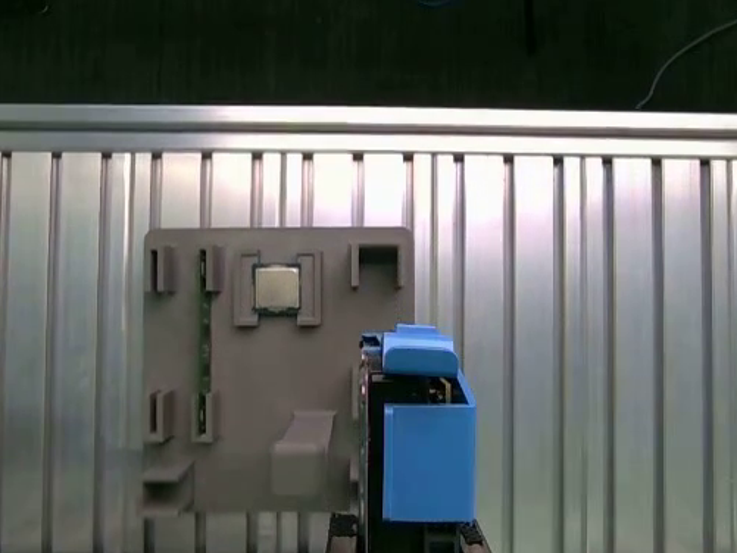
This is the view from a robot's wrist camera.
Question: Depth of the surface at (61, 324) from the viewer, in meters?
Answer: 0.447m

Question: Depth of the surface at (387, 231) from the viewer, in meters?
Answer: 0.449m

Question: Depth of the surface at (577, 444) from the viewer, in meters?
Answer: 0.448m

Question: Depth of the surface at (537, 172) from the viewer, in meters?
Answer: 0.461m

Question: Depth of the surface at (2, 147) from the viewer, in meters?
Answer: 0.454m

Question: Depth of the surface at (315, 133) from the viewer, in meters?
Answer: 0.464m

